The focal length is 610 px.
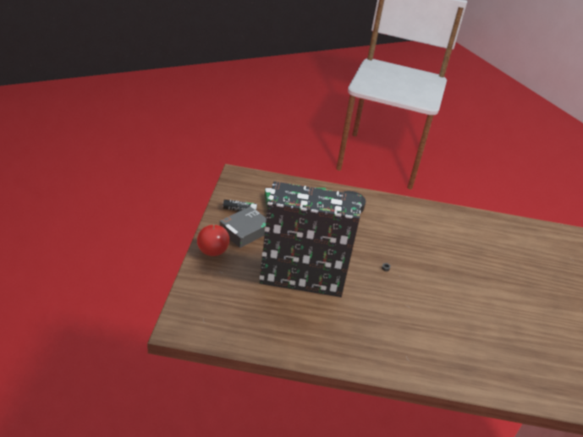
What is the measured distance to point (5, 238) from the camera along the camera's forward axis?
253.2 centimetres

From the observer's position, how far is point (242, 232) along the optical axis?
121.8 centimetres

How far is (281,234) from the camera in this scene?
1.068 meters

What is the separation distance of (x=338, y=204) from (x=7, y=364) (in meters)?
1.533

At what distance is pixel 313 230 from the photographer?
1.053 m

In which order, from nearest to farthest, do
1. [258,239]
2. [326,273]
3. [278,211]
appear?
[278,211] → [326,273] → [258,239]

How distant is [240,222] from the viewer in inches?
48.82

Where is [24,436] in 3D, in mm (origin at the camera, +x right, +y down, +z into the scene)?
(-807, 661, 1870)

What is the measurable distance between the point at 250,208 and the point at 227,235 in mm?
121

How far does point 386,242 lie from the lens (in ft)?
4.220

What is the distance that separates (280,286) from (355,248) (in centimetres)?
20.0

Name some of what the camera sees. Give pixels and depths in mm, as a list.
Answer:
- battery (237, 205): 1299 mm
- box (244, 226): 1231 mm

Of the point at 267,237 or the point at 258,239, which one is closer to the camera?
the point at 267,237

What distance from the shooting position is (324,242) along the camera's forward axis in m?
1.066

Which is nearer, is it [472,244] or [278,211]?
[278,211]

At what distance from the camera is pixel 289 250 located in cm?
108.8

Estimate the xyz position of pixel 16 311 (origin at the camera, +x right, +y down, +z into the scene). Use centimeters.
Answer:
(-99.7, 33.8, 224.3)

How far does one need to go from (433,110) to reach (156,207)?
1.354 m
